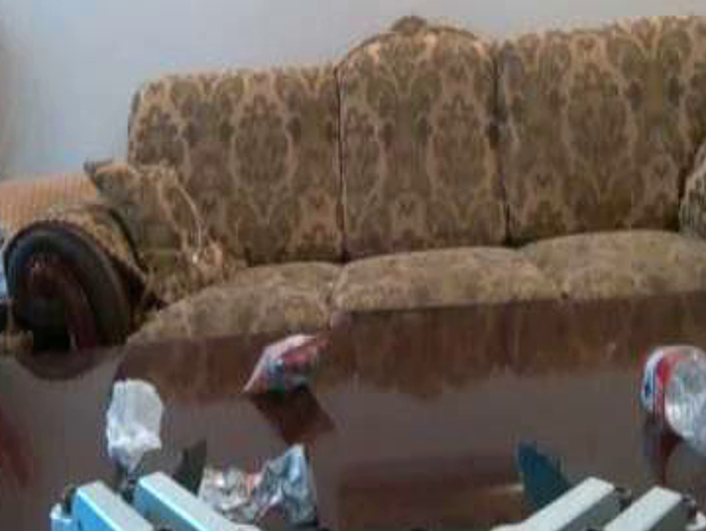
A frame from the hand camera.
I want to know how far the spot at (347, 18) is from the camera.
2.37 m.
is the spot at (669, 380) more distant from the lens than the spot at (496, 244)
No.
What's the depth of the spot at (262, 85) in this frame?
2.15 m.
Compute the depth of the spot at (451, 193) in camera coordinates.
2.08 m.
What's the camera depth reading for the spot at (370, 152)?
2.11 m.
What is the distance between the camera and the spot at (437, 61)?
2.12 m.
